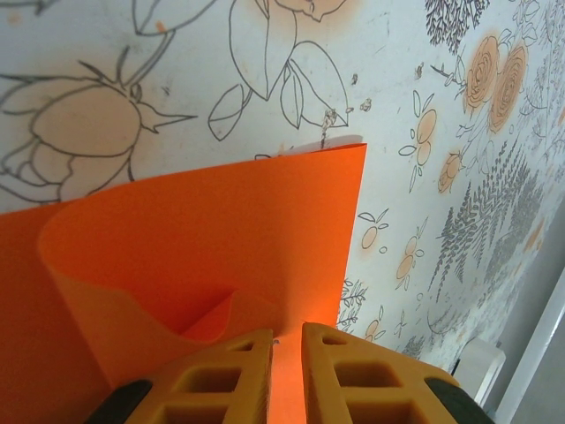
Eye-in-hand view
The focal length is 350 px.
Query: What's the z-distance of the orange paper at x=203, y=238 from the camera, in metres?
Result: 0.066 metres.
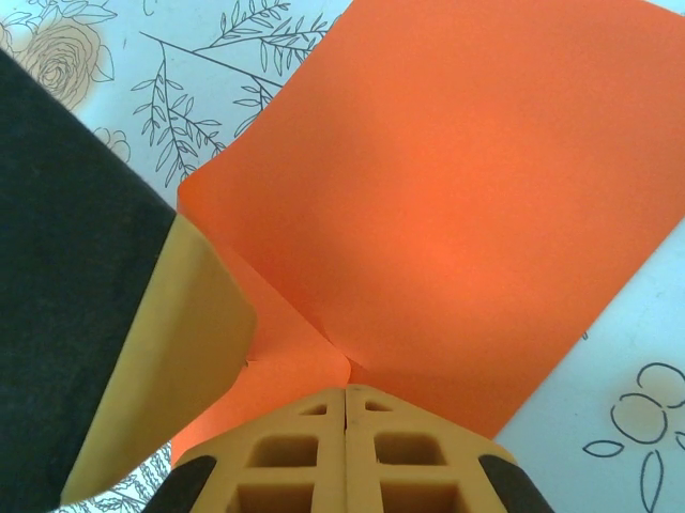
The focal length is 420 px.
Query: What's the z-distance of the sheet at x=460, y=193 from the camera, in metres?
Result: 0.099 metres.
